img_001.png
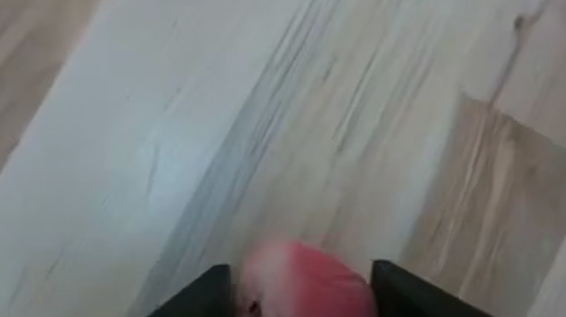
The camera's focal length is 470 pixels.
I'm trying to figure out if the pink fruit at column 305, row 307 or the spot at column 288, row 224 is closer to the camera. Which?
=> Comparing the pink fruit at column 305, row 307 and the spot at column 288, row 224, the smaller distance from the camera belongs to the pink fruit at column 305, row 307.
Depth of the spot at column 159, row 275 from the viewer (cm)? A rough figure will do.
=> The z-distance from the camera to the spot at column 159, row 275 is 11 cm.
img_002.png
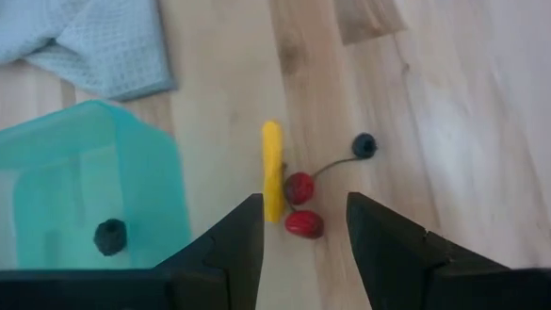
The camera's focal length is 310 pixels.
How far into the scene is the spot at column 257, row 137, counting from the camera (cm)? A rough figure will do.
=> The spot at column 257, row 137 is at a depth of 21 cm.
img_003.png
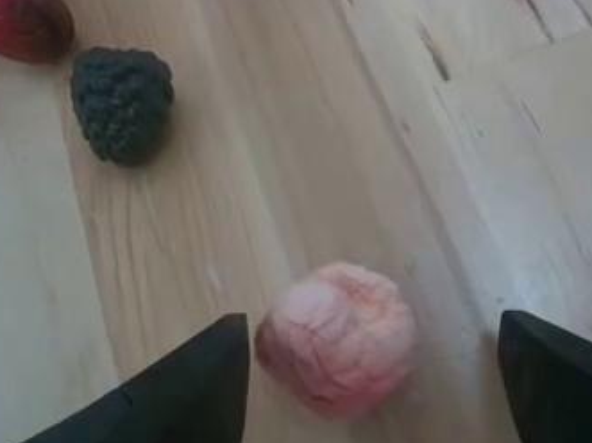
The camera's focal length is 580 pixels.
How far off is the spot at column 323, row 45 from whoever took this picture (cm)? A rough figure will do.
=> Looking through the camera, the spot at column 323, row 45 is about 15 cm away.
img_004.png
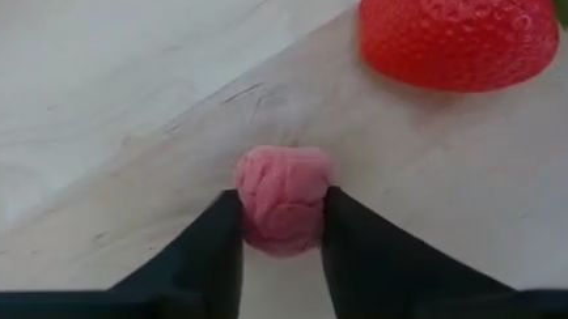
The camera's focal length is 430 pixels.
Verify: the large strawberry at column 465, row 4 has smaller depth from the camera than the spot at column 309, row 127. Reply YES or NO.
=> YES.
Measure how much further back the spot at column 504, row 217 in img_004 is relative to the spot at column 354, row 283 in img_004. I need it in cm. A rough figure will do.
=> Seen from the camera, the spot at column 504, row 217 in img_004 lies further off than the spot at column 354, row 283 in img_004 by about 3 cm.
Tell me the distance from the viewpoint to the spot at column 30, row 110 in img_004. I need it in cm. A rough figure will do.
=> The z-distance from the camera to the spot at column 30, row 110 in img_004 is 11 cm.
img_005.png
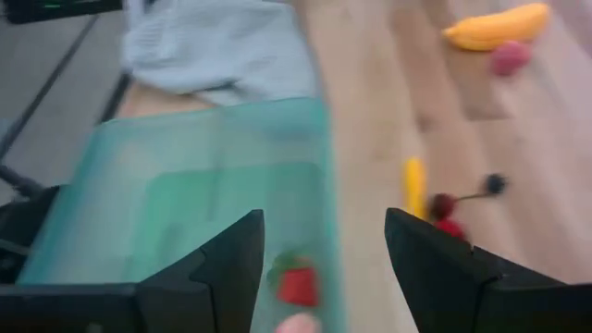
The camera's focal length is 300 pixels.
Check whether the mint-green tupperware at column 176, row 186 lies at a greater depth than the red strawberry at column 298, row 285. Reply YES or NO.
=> YES.
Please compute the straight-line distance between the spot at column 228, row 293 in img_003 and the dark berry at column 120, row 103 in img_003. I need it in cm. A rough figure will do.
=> Taking depth into account, the spot at column 228, row 293 in img_003 and the dark berry at column 120, row 103 in img_003 are 5 cm apart.
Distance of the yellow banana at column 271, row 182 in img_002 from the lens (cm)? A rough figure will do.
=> The yellow banana at column 271, row 182 in img_002 has a depth from the camera of 20 cm.
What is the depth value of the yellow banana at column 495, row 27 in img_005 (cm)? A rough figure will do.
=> Seen from the camera, the yellow banana at column 495, row 27 in img_005 lies at a depth of 29 cm.
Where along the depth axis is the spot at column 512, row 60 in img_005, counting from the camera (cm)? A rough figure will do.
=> Seen from the camera, the spot at column 512, row 60 in img_005 lies at a depth of 28 cm.
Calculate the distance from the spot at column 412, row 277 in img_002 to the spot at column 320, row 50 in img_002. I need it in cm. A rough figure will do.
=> The real-world distance between the spot at column 412, row 277 in img_002 and the spot at column 320, row 50 in img_002 is approximately 17 cm.
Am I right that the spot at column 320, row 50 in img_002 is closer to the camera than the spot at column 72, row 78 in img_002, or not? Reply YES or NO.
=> YES.
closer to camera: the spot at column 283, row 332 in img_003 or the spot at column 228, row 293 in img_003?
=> In the comparison between the spot at column 283, row 332 in img_003 and the spot at column 228, row 293 in img_003, the closer to the camera is the spot at column 283, row 332 in img_003.
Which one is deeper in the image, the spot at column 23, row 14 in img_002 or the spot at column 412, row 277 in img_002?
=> Comparing how far the spot at column 412, row 277 in img_002 and the spot at column 23, row 14 in img_002 are from the camera, the farther is the spot at column 23, row 14 in img_002.
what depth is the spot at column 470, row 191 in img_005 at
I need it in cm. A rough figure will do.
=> In camera coordinates, the spot at column 470, row 191 in img_005 has a depth of 23 cm.
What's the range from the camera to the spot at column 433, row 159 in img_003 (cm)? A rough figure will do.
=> The distance from the camera to the spot at column 433, row 159 in img_003 is 13 cm.
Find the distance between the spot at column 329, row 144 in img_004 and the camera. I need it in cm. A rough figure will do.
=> Seen from the camera, the spot at column 329, row 144 in img_004 lies at a depth of 12 cm.
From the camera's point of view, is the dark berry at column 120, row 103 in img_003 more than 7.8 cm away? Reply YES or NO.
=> YES.
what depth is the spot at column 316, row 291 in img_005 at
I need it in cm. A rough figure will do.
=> The photo places the spot at column 316, row 291 in img_005 at a depth of 20 cm.
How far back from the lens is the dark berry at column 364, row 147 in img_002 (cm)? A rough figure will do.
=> The z-distance from the camera to the dark berry at column 364, row 147 in img_002 is 18 cm.
